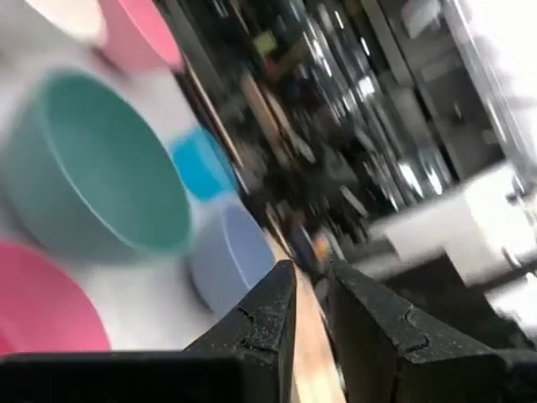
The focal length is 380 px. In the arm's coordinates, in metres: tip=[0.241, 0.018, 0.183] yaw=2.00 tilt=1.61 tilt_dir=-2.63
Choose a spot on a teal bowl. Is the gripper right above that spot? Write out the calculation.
Teal bowl: at (97, 195)
Going straight down, the gripper lands: left of the image
Gap right in the image ≈ -0.061 m (measured in the arm's xy plane; from this camera angle, the point appears right of the landing spot)
Gap up in the image ≈ 0.223 m
Image right, in the arm's axes = (cos(yaw), sin(yaw)) = (cos(2.00), sin(2.00)) = (-0.416, 0.909)
Image up, in the arm's axes = (-sin(yaw), cos(yaw)) = (-0.909, -0.416)
Move = gap right * image right + gap up * image up = -0.061 * (-0.416, 0.909) + 0.223 * (-0.909, -0.416) = (-0.177, -0.148) m
Target = tip + move = (0.241, 0.018) + (-0.177, -0.148) = (0.064, -0.130) m
Length of the move = sqrt((-0.177)^2 + (-0.148)^2) = 0.231 m
Lined up (within 0.02 m)? 0.231 >= 0.02, so no
